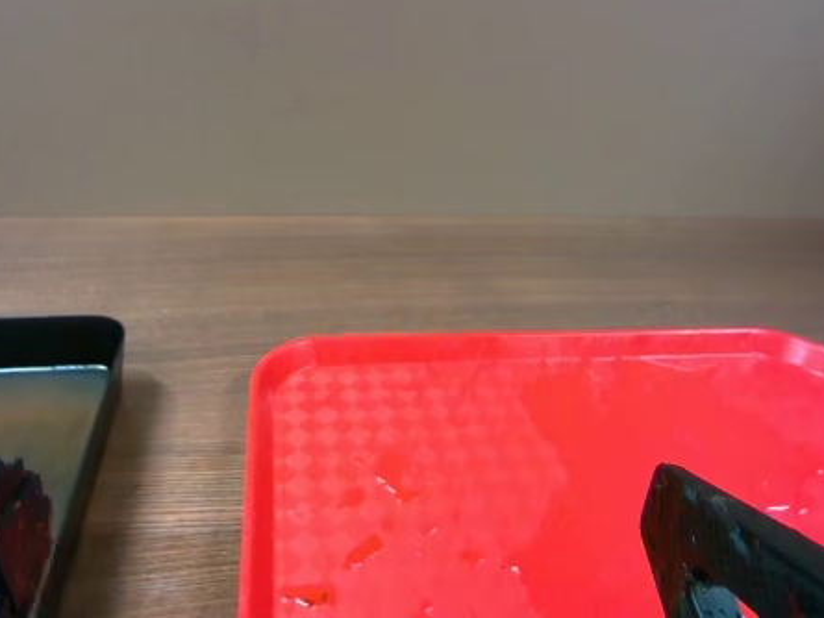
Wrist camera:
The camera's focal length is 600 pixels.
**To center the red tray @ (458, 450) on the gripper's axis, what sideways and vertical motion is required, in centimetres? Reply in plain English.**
Go 6.3 cm right and 16.0 cm down.

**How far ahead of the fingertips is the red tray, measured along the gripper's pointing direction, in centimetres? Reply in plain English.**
19.4 cm ahead.

